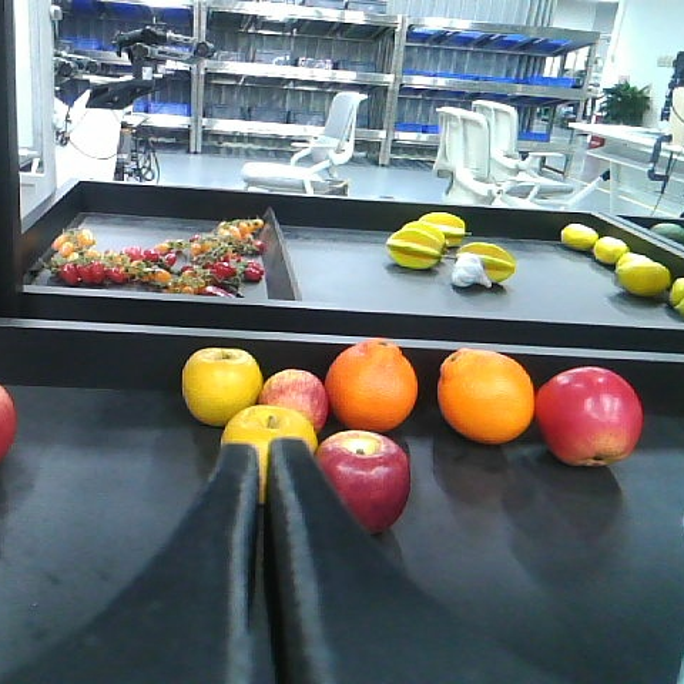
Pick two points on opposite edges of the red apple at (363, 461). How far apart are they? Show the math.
Physical size ~ 7.8 cm
Edge pixels: (344, 431), (400, 516)
Apparent size = sqrt((400 - 344)**2 + (516 - 431)**2) = 102 px
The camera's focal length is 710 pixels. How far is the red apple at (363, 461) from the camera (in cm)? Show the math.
Depth = focal length * physical size / apparent size = 710 * 7.8 / 102 = 54.3 cm
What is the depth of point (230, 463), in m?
0.109
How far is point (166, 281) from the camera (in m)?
1.102
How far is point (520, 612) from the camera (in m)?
0.501
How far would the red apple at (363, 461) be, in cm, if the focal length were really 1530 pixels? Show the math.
Depth = focal length * physical size / apparent size = 1530 * 7.8 / 102 = 117.0 cm
